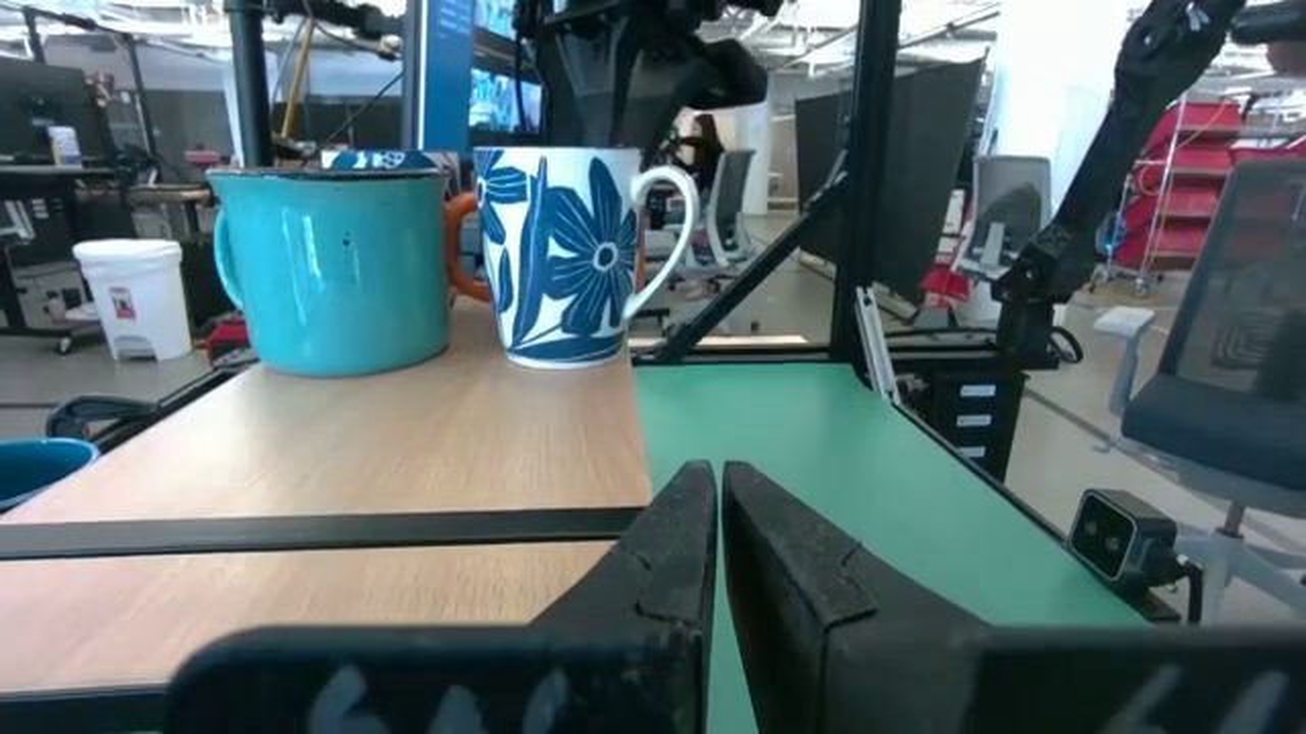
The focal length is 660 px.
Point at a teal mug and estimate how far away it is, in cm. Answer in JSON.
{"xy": [329, 268], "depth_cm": 30.2}
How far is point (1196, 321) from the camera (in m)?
1.251
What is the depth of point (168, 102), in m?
4.285
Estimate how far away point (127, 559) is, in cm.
17.3
